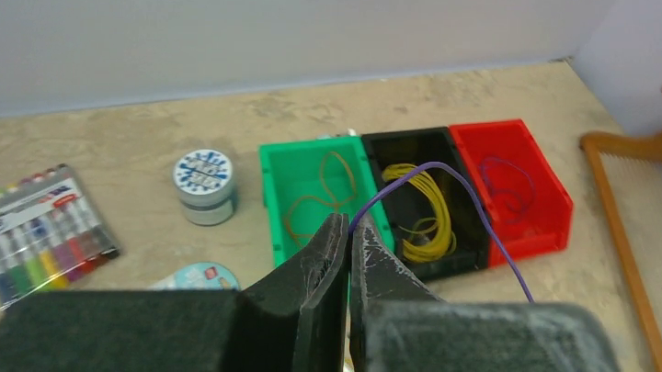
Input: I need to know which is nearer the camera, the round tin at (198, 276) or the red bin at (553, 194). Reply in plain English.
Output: Pretty sure it's the round tin.
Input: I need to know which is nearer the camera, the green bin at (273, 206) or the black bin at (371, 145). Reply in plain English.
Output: Pretty sure it's the green bin.
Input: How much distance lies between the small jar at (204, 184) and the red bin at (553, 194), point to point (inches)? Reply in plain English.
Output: About 16.5 inches, straight-line.
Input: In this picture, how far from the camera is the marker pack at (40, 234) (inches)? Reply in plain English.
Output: It's roughly 16.0 inches from the lens.
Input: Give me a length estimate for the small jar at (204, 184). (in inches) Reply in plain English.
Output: I make the small jar at (204, 184) about 3.5 inches.
